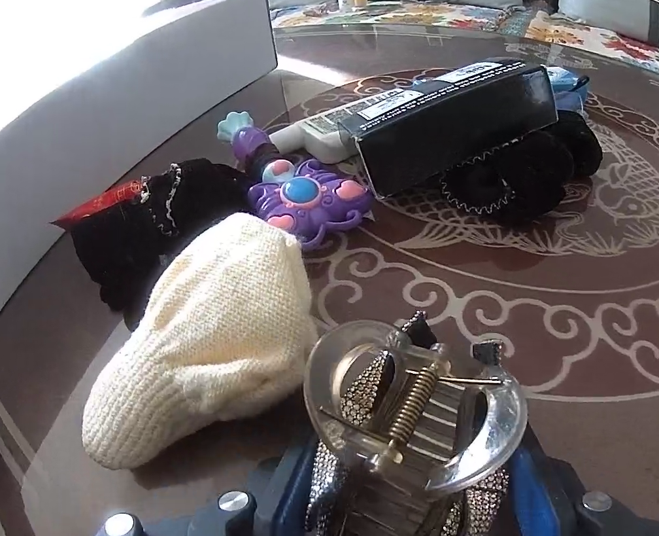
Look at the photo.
how far away is the surface at (274,448) from the camera in this shot
[cm] A rough figure will do. Digits only.
12
What's the camera depth reading for the surface at (99,354), in cm? A rough figure will do. Digits only.
17
Compare the depth of the surface at (644,373) and the surface at (483,1); which is closer to the camera?
surface at (644,373)
How much is the distance from the surface at (99,354) to the surface at (644,373), in cm? A rough figure will do. Digits only.
24
the surface at (556,154) further from lens than the surface at (609,169)
No
